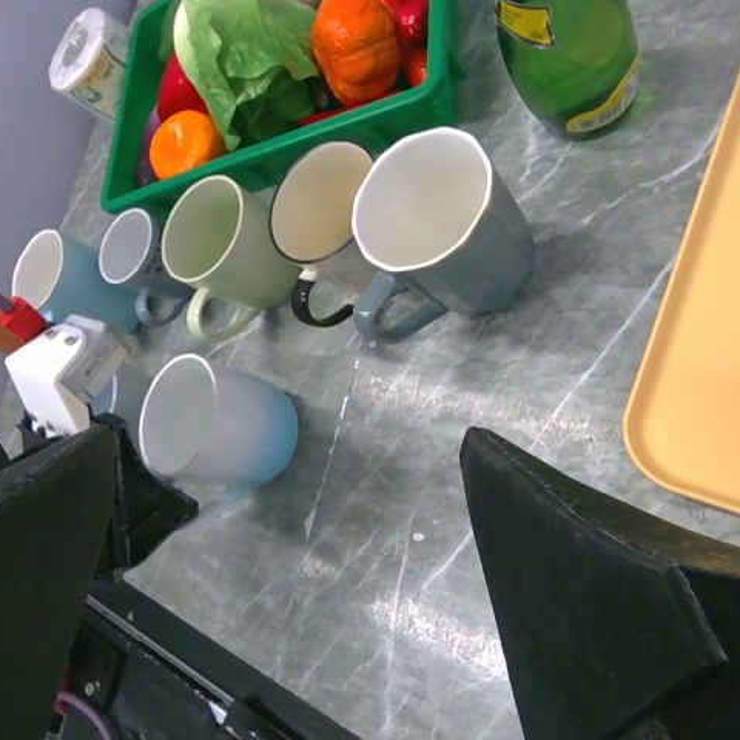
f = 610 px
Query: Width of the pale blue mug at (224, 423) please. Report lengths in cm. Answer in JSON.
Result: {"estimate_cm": 12}
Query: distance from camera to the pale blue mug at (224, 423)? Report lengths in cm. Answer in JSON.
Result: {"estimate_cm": 41}
